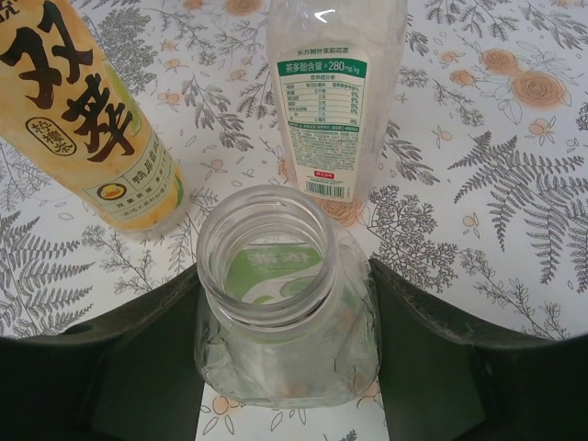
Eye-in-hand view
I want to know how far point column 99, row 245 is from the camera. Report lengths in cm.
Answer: Point column 99, row 245 sits about 26.0 centimetres away.
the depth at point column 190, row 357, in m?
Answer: Maybe 0.109 metres.
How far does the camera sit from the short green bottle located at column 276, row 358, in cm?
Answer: Looks like 10.7 centimetres.
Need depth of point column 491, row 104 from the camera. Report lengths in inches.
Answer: About 11.3 inches from the camera.
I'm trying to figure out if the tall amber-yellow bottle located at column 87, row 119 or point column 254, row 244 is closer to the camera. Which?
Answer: Going with point column 254, row 244.
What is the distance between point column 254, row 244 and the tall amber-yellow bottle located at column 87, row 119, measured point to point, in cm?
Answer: Roughly 10.6 centimetres.
